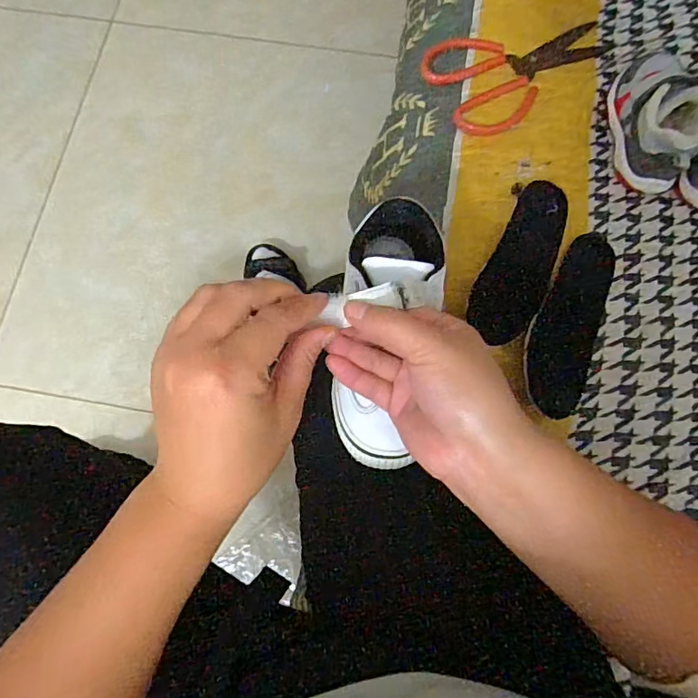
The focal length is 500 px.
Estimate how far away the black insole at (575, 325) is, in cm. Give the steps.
Edges: (592, 232), (542, 415)
True span across the view ≈ 17.6 cm
Apparent span = √((592 − 542)² + (415 − 232)²) = 190 px
Distance = focal length × true span ÷ apparent span = 500 × 17.6 ÷ 190 = 46.3 cm
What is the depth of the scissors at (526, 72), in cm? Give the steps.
Edges: (421, 72), (609, 49)
True span across the view ≈ 21.1 cm
Apparent span = √((609 − 421)² + (72 − 49)²) = 189 px
Distance = focal length × true span ÷ apparent span = 500 × 21.1 ÷ 189 = 55.8 cm
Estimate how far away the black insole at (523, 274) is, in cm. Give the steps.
Edges: (560, 189), (484, 340)
True span across the view ≈ 16.0 cm
Apparent span = √((560 − 484)² + (340 − 189)²) = 169 px
Distance = focal length × true span ÷ apparent span = 500 × 16.0 ÷ 169 = 47.3 cm
